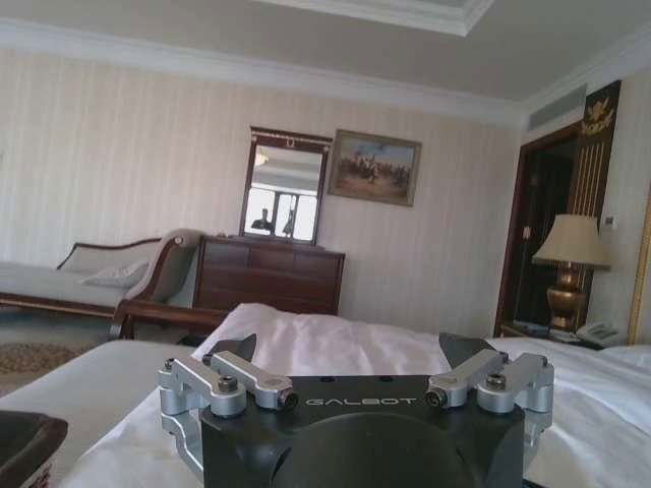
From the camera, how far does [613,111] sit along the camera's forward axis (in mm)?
2596

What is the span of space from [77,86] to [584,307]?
14.389 ft

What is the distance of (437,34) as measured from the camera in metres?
2.77

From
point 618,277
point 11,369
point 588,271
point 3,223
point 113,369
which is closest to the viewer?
point 113,369

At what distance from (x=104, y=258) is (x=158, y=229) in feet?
1.64

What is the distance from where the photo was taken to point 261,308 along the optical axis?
64.06 inches

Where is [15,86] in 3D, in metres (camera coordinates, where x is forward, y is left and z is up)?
(3.466, 2.732, 1.424)

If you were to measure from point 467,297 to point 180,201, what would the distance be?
2.77 metres

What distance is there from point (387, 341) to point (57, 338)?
2.42 m

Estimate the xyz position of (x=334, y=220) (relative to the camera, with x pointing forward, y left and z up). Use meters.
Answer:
(3.659, -0.054, 0.268)

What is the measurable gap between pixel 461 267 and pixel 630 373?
253.0 cm

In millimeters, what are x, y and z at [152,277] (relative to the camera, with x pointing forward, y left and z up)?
(2845, 1256, -196)

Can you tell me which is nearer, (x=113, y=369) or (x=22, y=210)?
(x=113, y=369)

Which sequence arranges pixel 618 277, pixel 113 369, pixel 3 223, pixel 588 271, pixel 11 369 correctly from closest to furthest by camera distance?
pixel 113 369 → pixel 11 369 → pixel 618 277 → pixel 588 271 → pixel 3 223

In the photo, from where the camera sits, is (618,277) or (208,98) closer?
(618,277)

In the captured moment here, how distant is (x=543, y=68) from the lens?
304.5 cm

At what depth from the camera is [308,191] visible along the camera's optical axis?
11.806 feet

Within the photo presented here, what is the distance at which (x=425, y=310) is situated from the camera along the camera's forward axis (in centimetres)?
372.3

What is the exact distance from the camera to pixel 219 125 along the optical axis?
357.8 centimetres

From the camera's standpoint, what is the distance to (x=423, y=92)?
3687mm

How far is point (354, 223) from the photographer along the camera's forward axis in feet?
12.04

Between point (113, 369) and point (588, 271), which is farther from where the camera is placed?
point (588, 271)

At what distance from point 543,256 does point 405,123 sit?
71.42 inches
